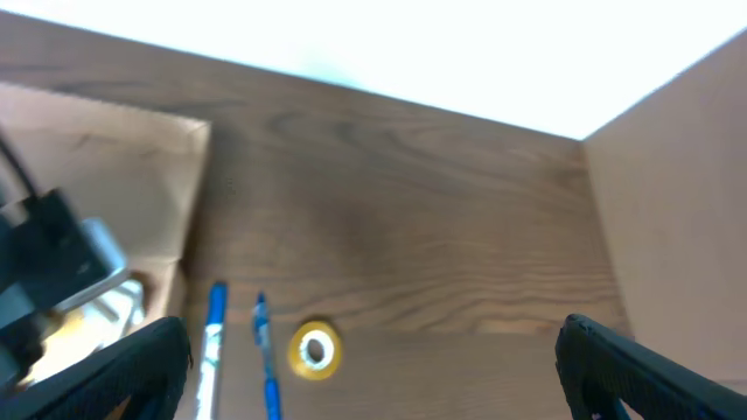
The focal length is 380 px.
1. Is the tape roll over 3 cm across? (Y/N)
Y.
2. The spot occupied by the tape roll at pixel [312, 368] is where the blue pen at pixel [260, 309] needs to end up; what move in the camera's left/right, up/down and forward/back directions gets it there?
5.7 cm right, 5.6 cm down, 1.6 cm back.
